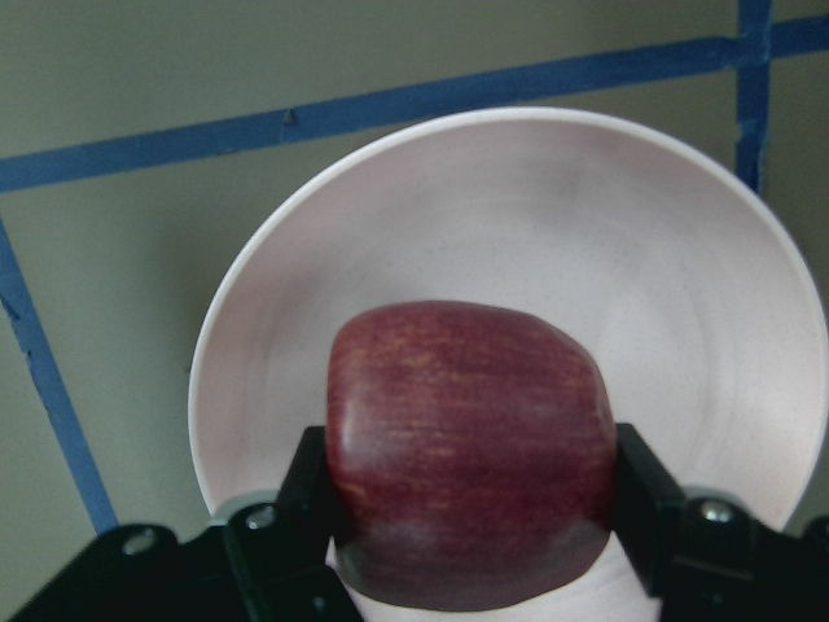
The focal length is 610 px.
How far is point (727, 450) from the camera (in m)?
0.209
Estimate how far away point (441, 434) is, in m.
0.124
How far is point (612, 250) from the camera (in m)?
0.189
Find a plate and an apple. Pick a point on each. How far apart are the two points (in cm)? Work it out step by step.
Plate: pixel (577, 219), depth ≈ 18.4 cm
Apple: pixel (470, 430), depth ≈ 12.4 cm
Difference across the image ≈ 6.4 cm
Depth difference = 18.4 − 12.4 = 6.0 cm
Total distance = √(difference across the image² + depth difference²) = √(6.4² + 6.0²) = 8.8 cm
